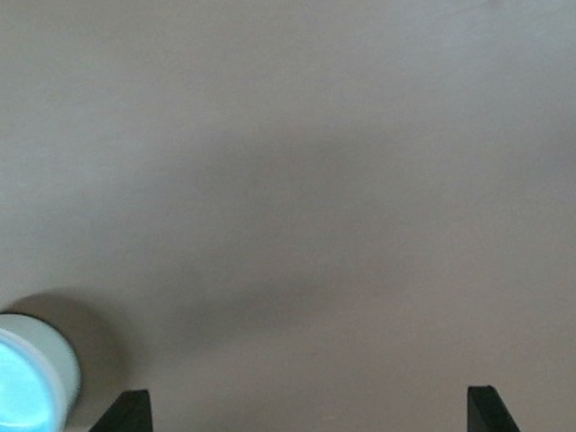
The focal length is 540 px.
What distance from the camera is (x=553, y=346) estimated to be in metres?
0.396

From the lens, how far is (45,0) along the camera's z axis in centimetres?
39.5

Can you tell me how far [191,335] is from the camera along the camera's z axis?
0.439m

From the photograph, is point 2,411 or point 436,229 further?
point 2,411

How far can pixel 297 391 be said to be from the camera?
17.19 inches

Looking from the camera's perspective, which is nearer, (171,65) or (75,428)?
(171,65)

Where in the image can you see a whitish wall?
(50, 346)

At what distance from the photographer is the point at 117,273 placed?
43.6 cm

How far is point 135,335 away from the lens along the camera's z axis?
1.461ft

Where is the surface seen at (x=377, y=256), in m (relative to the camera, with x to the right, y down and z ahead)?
(0.068, 0.031, 0.402)

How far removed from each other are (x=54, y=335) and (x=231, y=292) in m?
0.141

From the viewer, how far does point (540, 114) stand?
0.360m

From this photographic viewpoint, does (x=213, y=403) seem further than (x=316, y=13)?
Yes

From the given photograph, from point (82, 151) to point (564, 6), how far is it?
1.184 ft

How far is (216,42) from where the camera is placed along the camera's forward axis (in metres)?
0.383

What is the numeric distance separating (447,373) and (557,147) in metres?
0.192

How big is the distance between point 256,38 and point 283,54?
2.2 cm

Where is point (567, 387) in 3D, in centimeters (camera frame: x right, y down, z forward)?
(21.9, 13.5, 40.2)
